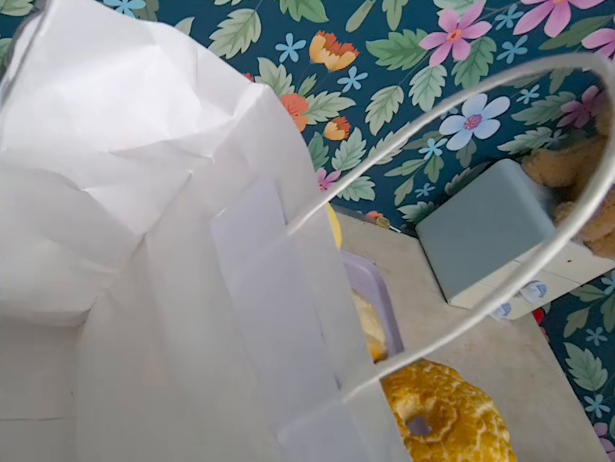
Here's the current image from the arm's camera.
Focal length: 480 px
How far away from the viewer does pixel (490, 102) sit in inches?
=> 27.2
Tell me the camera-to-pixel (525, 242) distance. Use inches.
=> 28.1
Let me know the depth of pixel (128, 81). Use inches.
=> 7.5
